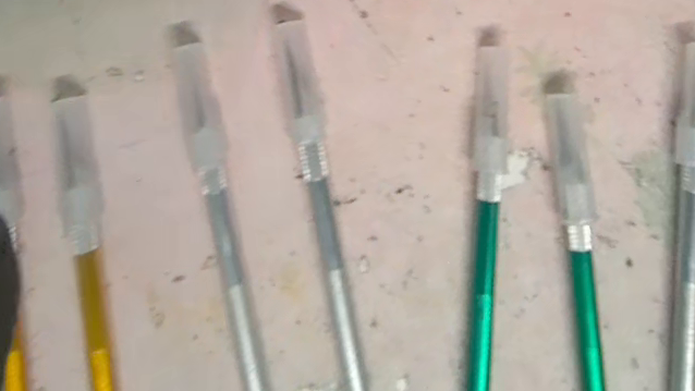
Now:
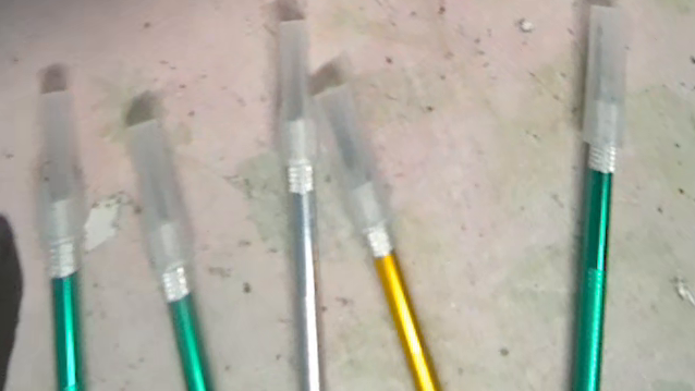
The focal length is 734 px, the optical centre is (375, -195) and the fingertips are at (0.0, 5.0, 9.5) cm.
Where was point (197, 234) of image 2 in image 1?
[594, 203]
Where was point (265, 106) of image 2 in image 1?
[659, 110]
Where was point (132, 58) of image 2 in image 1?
[552, 38]
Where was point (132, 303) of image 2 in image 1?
[531, 244]
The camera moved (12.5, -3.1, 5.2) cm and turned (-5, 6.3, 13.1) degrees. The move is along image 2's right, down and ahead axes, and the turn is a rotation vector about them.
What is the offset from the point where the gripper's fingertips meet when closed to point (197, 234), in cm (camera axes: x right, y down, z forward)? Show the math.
Same point in image 1: (594, 203)
Lens distortion: small
Without the rotation = (594, 203) rotated by (5, -6.3, -13.1) degrees = (573, 67)
Disparity in x = 573 - 197 = 376 px
Pixels from centre = 573 - 375 = 198 px
Depth = (focal length * move right - pixels from centre * move ahead) / disparity = (734 * 12.5 - 198 * 5.2) / 376 = (9175 - 1029.6) / 376 = 8145.4 / 376 = 21.7 cm
Right of the camera ≈ -5.2 cm
Down from the camera ≈ 11.8 cm
Offset = (right, down, depth) - fingertips = (-5.2, 11.8, 21.7) - (0.0, 5.0, 9.5) = (-5.2, 6.8, 12.2) cm
Is that point where the fingertips would close? no
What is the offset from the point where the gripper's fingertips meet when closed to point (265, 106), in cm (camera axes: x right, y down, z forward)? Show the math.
Same point in image 1: (659, 110)
Lens distortion: small
Without the rotation = (659, 110) rotated by (5, -6.3, -13.1) degrees = (614, -30)
Disparity in x = 614 - 265 = 349 px
Pixels from centre = 614 - 375 = 239 px
Depth = (focal length * move right - pixels from centre * move ahead) / disparity = (734 * 12.5 - 239 * 5.2) / 349 = (9175 - 1242.8) / 349 = 7932.2 / 349 = 22.7 cm
Right of the camera ≈ -3.4 cm
Down from the camera ≈ 8.7 cm
Offset = (right, down, depth) - fingertips = (-3.4, 8.7, 22.7) - (0.0, 5.0, 9.5) = (-3.4, 3.7, 13.2) cm
Is that point where the fingertips would close? no
